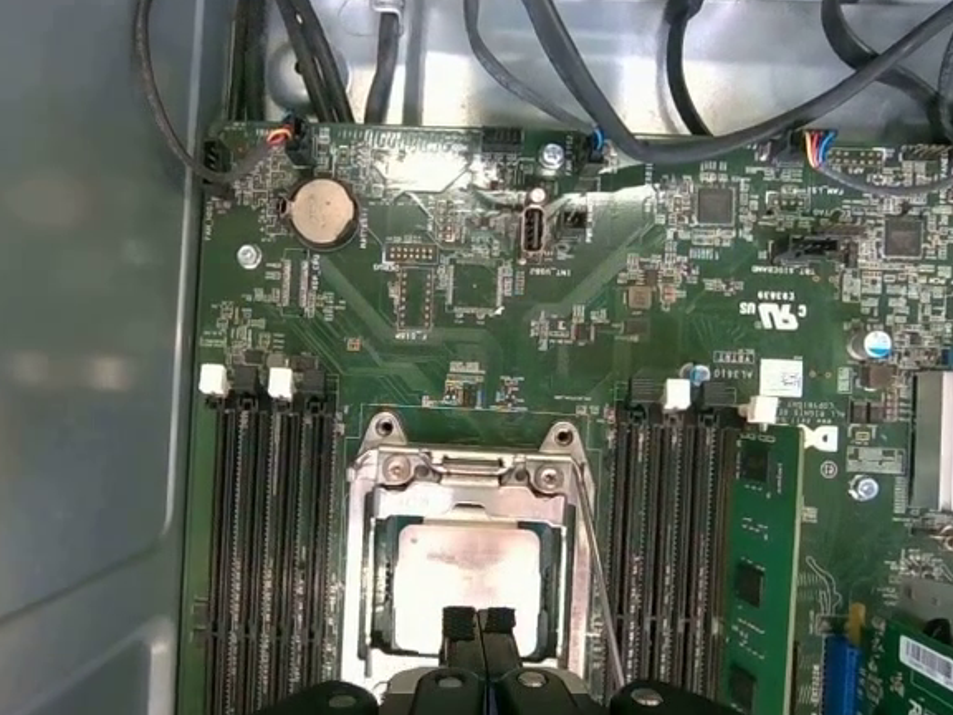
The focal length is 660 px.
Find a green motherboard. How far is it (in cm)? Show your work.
Position in the image: (505, 333)
Endpoints: (193, 432), (911, 434)
Apparent size = √((911 - 193)² + (434 - 432)²) = 718 px
True size ≈ 22.4 cm
Depth = focal length × true size / apparent size = 660 × 22.4 / 718 = 20.6 cm
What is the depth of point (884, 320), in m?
0.201
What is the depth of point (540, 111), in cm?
21.9
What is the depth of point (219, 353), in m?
0.209
